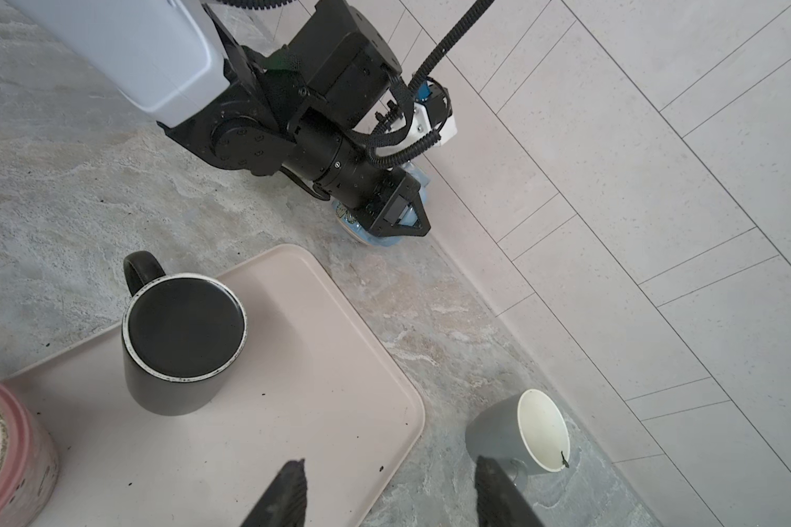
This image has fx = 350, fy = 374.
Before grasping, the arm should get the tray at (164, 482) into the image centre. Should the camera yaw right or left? Left
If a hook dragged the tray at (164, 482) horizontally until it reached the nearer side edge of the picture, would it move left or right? Left
